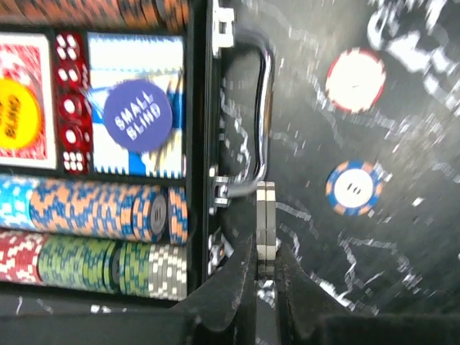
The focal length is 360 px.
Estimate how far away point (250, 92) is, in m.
0.257
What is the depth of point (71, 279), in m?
0.252
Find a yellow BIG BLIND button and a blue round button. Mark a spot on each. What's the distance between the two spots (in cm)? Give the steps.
Yellow BIG BLIND button: at (6, 106), depth: about 24.1 cm
Blue round button: at (137, 111), depth: about 22.8 cm
Gap across the image: about 9.6 cm
Depth gap = 24.1 - 22.8 = 1.3 cm
Distance = sqrt(gap across the image^2 + depth gap^2) = sqrt(9.6^2 + 1.3^2) = 9.7 cm
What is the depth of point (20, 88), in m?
0.238
